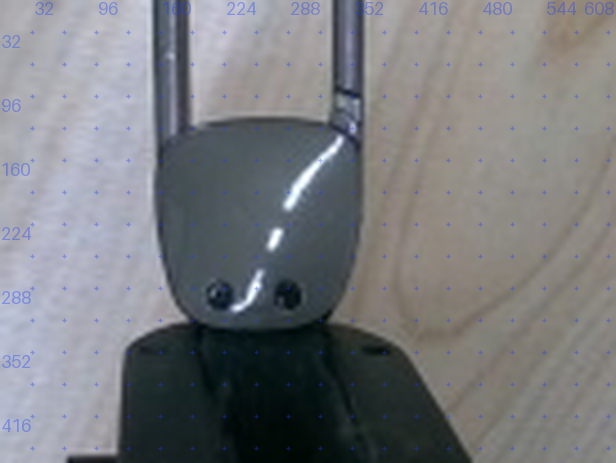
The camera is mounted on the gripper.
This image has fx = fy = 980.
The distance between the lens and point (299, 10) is 5 inches.
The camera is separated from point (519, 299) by 5 inches.
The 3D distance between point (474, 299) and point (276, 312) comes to 2 inches.
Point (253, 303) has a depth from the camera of 4 inches.
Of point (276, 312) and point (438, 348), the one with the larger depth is point (438, 348).
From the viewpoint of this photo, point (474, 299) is 5 inches away.
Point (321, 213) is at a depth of 4 inches.
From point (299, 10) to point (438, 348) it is 2 inches.
